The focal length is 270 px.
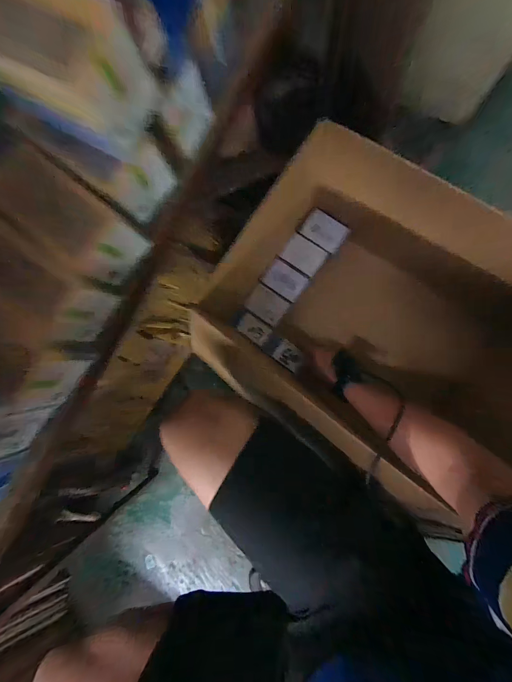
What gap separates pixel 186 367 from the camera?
73.7 centimetres

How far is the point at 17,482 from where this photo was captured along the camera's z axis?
0.267 m

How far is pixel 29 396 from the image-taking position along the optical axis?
0.217m

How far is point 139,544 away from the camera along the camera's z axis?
0.773m

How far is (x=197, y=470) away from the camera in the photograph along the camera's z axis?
1.218 ft

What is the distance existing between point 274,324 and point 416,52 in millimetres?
680

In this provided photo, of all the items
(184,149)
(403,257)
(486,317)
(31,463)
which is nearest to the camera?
(184,149)

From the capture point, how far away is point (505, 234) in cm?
41.0

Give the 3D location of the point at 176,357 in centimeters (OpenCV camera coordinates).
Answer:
(-17.9, 3.8, 60.7)

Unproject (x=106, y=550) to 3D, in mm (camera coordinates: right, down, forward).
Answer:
(-425, 596, 763)

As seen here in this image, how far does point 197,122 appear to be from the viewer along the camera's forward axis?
0.807 feet

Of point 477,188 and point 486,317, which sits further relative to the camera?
point 477,188

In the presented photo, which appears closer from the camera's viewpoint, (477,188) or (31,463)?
(31,463)

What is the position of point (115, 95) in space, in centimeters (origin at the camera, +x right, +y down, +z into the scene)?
(-9.2, -16.0, 17.6)

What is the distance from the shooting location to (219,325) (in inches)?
26.23

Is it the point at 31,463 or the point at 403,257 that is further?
the point at 403,257

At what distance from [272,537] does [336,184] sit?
65.3 cm

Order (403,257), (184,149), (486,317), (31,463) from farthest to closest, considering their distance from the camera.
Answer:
(403,257), (486,317), (31,463), (184,149)

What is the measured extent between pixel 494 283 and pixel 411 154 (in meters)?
0.424

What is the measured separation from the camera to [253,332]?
2.254ft

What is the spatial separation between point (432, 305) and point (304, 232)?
377 mm

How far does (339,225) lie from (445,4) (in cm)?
43.2

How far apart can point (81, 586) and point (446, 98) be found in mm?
1521
